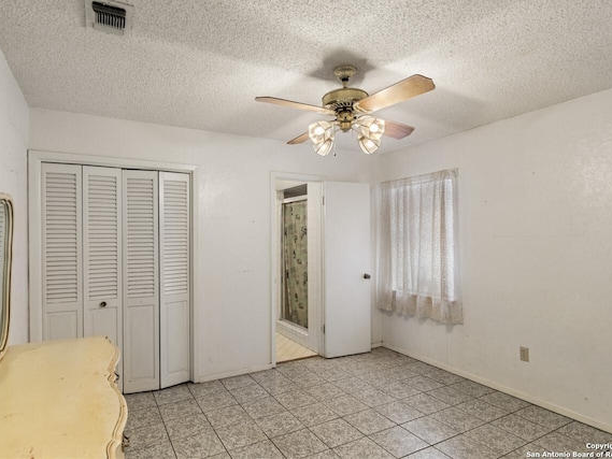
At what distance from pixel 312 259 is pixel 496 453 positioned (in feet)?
8.46

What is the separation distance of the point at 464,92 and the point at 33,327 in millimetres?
3645

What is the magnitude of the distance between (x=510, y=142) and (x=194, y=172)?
282 centimetres

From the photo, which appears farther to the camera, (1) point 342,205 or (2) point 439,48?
(1) point 342,205

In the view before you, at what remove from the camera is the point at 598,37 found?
1866 millimetres

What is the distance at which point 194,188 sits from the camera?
3.36 meters

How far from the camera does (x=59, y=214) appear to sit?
2.86m

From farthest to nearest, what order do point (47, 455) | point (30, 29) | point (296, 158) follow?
point (296, 158), point (30, 29), point (47, 455)

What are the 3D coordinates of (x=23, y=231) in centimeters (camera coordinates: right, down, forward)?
(-207, 2, 260)

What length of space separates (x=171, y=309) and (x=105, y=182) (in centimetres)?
125

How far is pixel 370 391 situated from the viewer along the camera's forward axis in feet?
10.3

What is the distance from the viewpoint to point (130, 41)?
1857 millimetres

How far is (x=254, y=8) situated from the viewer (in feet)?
5.26

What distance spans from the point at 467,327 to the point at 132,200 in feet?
10.8

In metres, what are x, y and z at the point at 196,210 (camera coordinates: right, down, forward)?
(-1.03, -0.18, 3.36)

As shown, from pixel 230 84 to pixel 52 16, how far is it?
3.32 feet

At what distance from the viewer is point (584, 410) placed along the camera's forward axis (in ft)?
8.69

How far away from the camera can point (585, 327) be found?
266 cm

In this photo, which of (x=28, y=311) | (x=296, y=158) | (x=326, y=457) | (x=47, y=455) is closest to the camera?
(x=47, y=455)

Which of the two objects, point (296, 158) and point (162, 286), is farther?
point (296, 158)

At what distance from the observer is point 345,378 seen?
3.44 m

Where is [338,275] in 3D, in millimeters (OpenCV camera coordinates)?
(363, 522, 4086)

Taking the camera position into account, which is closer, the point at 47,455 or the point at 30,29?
the point at 47,455
